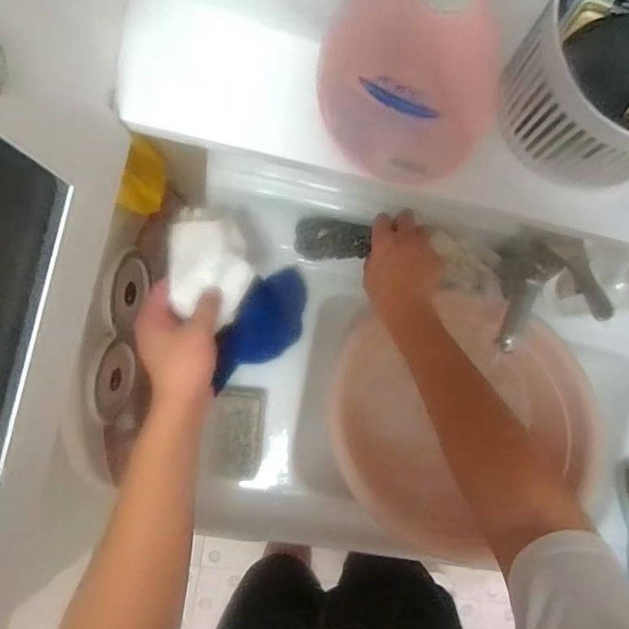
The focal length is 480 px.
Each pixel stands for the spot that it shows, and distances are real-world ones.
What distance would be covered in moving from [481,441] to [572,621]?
0.557 ft

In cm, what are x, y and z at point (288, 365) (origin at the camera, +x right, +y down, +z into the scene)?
(-3.4, 7.2, 65.7)

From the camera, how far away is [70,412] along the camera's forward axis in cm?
60.4

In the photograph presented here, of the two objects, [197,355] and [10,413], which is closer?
[10,413]

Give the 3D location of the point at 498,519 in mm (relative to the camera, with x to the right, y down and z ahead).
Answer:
(158, 176, 377)

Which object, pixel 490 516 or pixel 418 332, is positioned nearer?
pixel 490 516

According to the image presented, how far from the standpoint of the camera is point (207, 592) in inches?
50.83

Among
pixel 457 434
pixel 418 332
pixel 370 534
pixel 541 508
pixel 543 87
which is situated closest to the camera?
pixel 543 87

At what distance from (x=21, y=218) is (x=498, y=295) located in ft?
1.735

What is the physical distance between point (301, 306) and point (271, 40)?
356 mm

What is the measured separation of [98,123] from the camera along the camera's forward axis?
306 millimetres

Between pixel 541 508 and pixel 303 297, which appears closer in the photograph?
pixel 541 508

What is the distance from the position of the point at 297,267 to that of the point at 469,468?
35.0 cm

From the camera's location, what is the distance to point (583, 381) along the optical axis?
0.585m

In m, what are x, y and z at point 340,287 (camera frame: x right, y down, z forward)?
(0.036, -0.032, 0.645)

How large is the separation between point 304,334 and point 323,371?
5.5 centimetres

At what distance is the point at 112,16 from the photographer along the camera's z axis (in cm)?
30.9

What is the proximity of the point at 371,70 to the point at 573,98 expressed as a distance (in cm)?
10.3

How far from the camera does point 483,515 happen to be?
390 mm

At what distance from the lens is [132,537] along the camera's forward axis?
38.6cm

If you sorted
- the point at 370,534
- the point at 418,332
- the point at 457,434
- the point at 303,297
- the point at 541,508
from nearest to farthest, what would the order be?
1. the point at 541,508
2. the point at 457,434
3. the point at 418,332
4. the point at 370,534
5. the point at 303,297

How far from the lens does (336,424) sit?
63.3 centimetres

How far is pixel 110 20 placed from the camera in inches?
12.14
